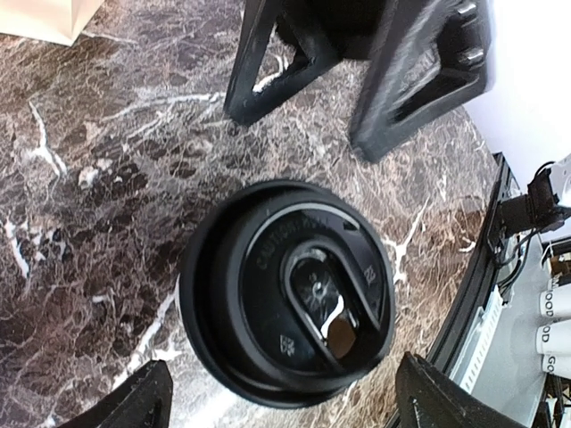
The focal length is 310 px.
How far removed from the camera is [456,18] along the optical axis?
0.276 feet

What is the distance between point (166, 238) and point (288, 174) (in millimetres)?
116

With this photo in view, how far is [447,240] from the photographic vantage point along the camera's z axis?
35.1 cm

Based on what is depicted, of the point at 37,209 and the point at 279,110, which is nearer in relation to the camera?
the point at 37,209

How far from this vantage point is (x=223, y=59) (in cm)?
26.0

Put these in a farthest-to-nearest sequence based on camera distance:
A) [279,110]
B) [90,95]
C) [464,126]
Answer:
[464,126], [279,110], [90,95]

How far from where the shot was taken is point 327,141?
0.959 feet

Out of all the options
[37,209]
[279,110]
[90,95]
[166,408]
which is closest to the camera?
[166,408]

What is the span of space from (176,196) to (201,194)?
19 millimetres

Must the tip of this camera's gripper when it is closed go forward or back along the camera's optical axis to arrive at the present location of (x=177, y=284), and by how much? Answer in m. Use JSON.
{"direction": "forward", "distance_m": 0.100}

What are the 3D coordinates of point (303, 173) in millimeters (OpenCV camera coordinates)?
(23, -37, 267)

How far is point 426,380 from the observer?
71 mm

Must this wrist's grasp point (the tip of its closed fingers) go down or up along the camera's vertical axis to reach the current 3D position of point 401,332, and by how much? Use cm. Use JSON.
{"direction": "down", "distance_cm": 6.3}

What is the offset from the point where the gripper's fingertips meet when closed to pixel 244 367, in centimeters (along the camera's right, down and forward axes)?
(-1.4, -0.3, 0.1)

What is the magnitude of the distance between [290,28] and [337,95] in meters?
0.199

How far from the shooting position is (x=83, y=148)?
0.601 feet

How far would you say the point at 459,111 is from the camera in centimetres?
49.6

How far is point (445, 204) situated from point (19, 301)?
1.500 ft

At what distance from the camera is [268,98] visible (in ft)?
0.451

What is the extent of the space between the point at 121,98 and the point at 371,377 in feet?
1.045

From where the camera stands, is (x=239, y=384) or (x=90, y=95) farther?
(x=90, y=95)

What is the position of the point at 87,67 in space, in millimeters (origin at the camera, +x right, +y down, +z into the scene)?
(-155, -121, 196)

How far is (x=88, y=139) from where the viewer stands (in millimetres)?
186

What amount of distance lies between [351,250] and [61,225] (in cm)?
17.7

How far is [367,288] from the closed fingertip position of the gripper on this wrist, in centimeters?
4.7

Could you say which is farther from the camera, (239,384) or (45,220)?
(45,220)

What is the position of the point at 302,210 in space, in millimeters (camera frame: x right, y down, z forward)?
(9, -2, 112)
